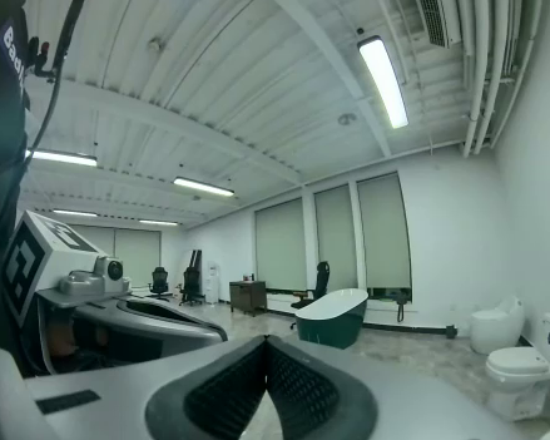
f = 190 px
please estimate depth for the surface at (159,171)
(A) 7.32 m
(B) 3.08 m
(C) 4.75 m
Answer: (B)
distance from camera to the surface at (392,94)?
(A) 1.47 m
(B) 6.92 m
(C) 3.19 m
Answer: (A)
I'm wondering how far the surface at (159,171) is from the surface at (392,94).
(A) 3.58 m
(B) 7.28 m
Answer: (A)
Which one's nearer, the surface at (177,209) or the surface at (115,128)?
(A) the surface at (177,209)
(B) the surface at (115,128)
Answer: (B)
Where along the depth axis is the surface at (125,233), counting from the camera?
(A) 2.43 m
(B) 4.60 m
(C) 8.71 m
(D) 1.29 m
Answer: (B)
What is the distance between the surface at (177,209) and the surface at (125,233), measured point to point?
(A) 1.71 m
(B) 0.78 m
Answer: (A)
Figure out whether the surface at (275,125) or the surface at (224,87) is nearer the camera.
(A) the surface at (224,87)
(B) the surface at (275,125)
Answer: (A)
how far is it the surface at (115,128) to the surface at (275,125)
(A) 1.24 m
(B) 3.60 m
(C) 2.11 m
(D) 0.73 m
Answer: (C)
